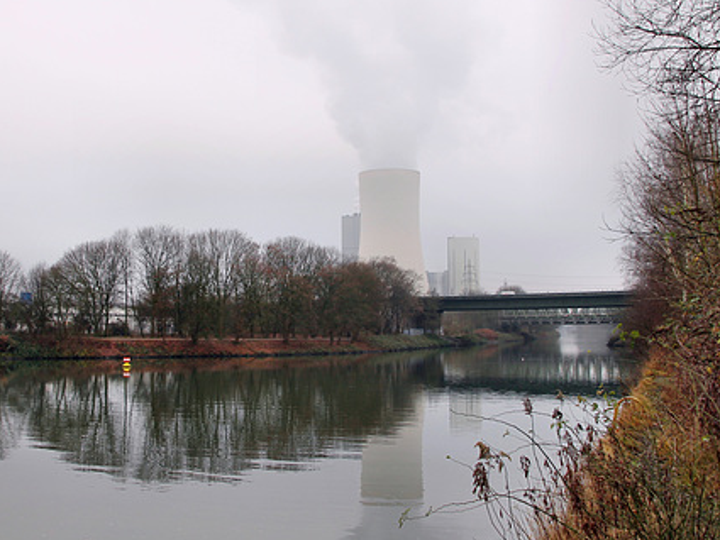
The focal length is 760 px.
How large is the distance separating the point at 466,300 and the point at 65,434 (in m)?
59.9

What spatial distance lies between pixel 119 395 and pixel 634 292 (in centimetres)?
2867

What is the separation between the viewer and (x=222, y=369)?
39.0 m

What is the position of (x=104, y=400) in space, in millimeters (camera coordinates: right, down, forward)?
(-7969, 4066, 23288)

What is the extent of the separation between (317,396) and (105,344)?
2824 centimetres

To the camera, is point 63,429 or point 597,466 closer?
point 597,466

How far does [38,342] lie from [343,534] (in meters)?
42.4

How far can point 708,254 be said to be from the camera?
6.90 m

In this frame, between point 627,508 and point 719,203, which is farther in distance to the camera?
point 719,203

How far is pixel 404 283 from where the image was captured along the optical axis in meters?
63.9

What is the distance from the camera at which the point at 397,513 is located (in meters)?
9.71

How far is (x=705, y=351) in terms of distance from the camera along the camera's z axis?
6658 mm

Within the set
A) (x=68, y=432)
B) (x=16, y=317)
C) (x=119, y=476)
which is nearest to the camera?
(x=119, y=476)

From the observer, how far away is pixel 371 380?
3290cm

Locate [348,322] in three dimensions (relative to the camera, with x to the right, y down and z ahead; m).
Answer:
(-0.98, 4.00, 58.64)

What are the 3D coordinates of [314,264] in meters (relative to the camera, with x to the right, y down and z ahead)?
(-3.95, -0.44, 64.74)

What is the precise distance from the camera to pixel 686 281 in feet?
22.8

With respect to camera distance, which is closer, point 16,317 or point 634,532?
point 634,532

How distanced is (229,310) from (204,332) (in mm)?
3102

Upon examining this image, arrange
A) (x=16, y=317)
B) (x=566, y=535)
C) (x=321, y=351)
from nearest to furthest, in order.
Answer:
(x=566, y=535) < (x=16, y=317) < (x=321, y=351)

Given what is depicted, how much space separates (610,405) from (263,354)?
157ft

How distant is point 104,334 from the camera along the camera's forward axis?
170 ft

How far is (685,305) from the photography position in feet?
21.1
